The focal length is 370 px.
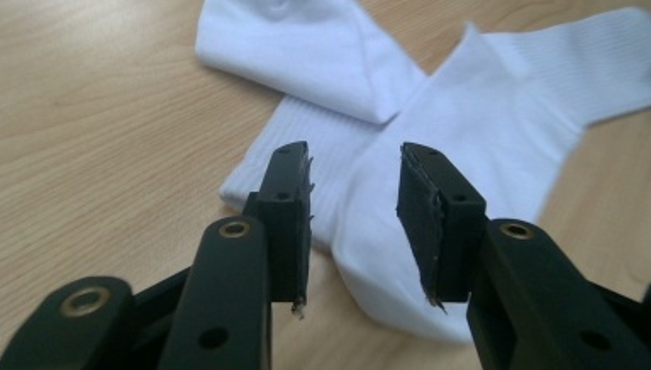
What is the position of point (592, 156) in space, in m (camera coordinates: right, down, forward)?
(0.142, -0.015, 0.192)

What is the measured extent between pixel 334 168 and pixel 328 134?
19 millimetres

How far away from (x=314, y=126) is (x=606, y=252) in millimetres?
148

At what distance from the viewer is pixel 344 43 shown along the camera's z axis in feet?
0.614

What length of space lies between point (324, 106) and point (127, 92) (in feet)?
0.307

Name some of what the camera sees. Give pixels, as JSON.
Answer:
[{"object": "white sock", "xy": [446, 150]}]

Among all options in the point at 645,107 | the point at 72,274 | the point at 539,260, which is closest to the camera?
the point at 539,260

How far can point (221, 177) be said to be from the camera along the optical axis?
0.161 meters

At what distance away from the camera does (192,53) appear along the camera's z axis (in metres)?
0.191

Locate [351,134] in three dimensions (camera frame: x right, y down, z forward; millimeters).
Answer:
(12, -24, 173)

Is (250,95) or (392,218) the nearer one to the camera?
(392,218)

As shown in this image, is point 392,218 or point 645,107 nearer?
point 392,218

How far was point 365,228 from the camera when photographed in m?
0.144

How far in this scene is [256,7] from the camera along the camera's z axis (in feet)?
0.659

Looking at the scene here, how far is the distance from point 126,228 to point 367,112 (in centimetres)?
11.3

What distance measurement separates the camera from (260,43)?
7.39 inches

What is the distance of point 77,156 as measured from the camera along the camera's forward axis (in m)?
0.157

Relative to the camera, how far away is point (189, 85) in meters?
0.181
